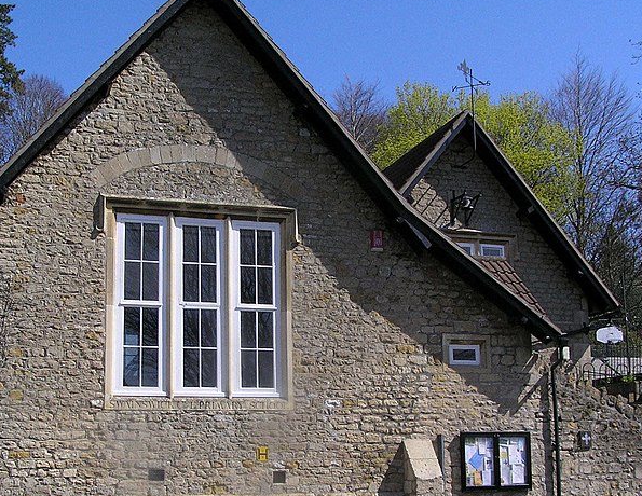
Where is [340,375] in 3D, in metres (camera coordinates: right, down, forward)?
(0.31, 2.01, 15.33)

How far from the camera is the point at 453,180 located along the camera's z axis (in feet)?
72.1

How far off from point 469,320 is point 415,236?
1694mm

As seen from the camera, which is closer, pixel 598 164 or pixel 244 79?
pixel 244 79

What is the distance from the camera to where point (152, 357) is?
14.6m

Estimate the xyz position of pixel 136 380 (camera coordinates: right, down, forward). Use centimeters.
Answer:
(-274, 196, 1446)

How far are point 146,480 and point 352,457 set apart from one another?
319cm

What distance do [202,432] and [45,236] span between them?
12.2ft

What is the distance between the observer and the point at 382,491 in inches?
597

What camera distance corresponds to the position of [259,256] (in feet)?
50.6

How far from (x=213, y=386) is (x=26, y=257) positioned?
3360mm

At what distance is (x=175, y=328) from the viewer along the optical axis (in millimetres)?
14593

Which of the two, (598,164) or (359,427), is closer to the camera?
(359,427)

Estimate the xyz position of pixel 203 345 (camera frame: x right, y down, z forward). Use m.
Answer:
(-1.79, 1.48, 14.81)

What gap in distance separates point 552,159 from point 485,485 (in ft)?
83.3

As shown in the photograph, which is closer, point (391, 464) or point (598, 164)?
point (391, 464)

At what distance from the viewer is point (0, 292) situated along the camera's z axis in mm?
14003

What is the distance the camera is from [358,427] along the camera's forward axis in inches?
601

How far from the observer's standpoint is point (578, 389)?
16600 millimetres

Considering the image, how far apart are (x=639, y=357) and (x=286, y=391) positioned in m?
20.2

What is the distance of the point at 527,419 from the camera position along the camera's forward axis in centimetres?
1619
